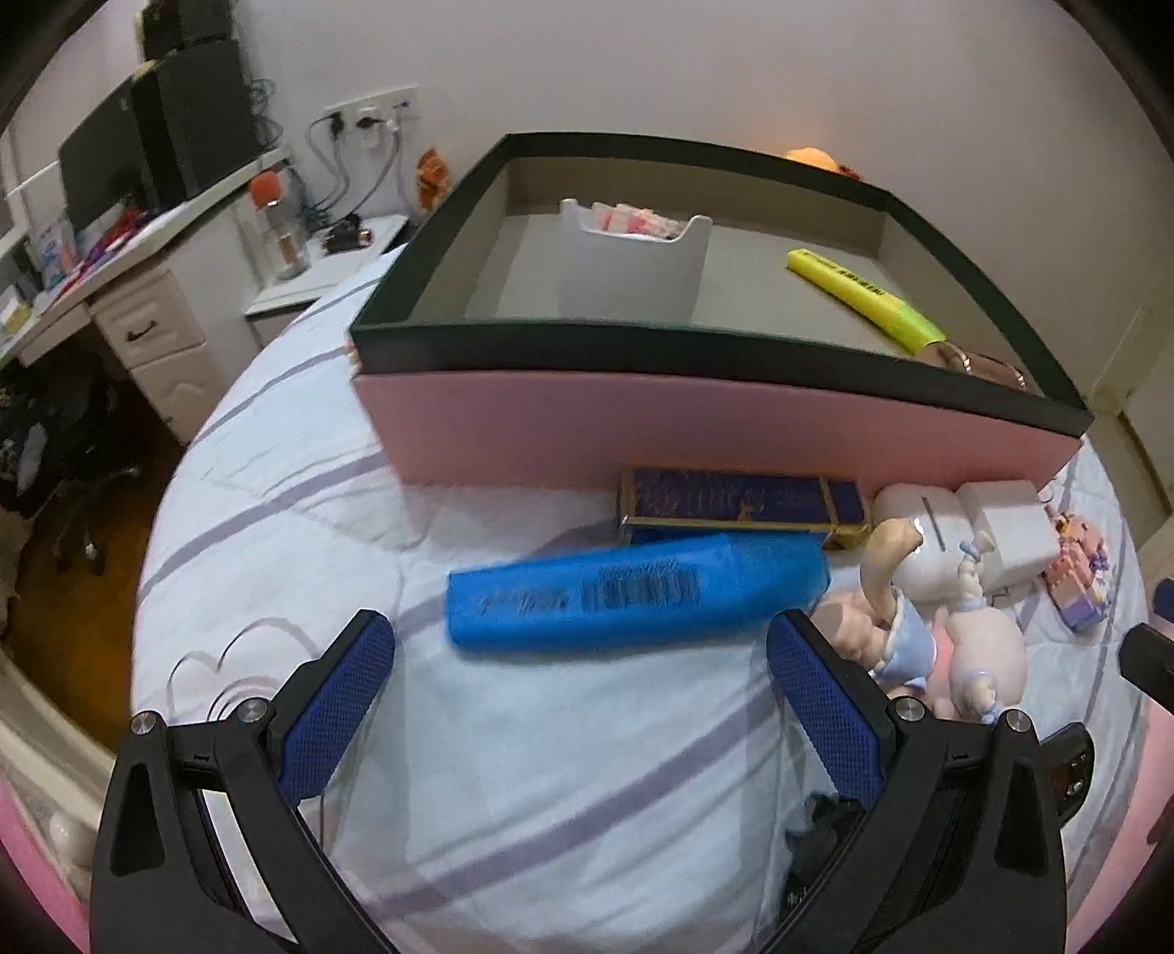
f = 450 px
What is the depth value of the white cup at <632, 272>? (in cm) ~13.8 cm.
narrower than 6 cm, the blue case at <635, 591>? Yes.
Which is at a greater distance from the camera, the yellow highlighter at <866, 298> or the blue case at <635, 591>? The yellow highlighter.
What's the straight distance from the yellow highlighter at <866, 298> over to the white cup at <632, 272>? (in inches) ~5.9 in.
